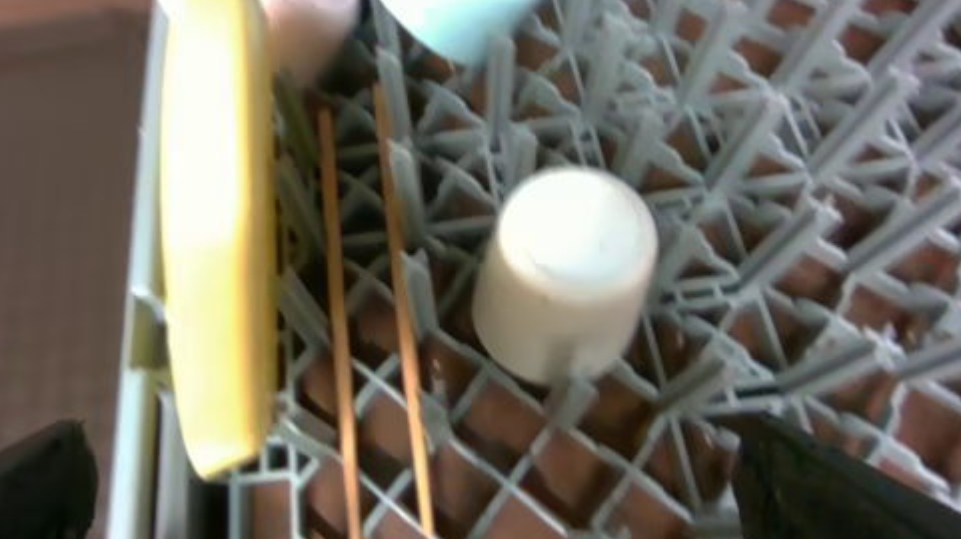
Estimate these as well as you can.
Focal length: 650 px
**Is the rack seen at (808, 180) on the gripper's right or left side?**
right

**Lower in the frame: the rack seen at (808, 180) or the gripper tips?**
the gripper tips

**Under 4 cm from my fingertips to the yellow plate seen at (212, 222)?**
no

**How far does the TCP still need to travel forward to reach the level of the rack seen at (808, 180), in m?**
0.24 m

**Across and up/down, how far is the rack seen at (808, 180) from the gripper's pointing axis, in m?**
right 0.21 m / down 0.04 m

